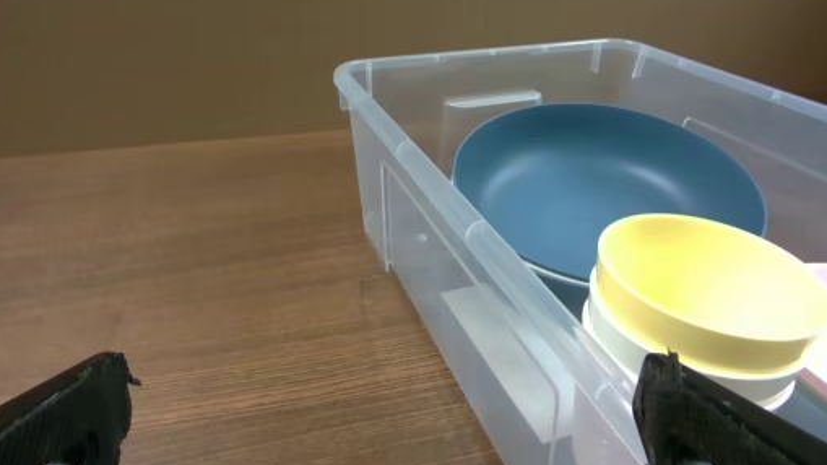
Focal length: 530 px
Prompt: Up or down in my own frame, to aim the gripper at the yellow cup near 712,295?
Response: Shift down.

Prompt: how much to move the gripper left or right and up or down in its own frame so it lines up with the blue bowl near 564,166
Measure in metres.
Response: The in-plane displacement from the gripper axis to the blue bowl near 564,166 amounts to 0.143m to the right and 0.095m down.

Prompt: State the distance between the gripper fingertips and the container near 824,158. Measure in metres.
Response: 0.352m, roughly.

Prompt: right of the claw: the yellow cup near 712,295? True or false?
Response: True.

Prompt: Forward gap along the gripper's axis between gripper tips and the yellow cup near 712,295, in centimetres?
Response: 10.5cm.

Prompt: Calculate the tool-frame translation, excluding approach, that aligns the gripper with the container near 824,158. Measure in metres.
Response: The gripper should go 0.267m to the right and 0.049m down.

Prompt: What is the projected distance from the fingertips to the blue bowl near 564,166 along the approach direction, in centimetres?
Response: Around 31.8cm to go.

